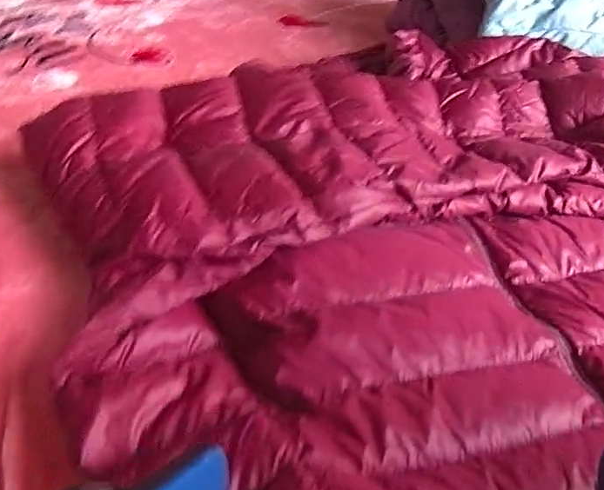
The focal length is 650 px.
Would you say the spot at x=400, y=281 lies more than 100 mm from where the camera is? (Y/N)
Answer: Y
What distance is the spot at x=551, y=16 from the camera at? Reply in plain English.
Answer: The depth is 509 mm.
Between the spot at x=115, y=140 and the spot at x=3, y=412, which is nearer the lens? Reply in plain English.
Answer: The spot at x=3, y=412 is closer to the camera.
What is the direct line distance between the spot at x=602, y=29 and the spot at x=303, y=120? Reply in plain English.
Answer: roughly 305 mm
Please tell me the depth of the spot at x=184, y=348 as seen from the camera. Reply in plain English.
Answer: 282 mm or so.
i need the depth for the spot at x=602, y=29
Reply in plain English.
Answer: 503 mm from the camera.
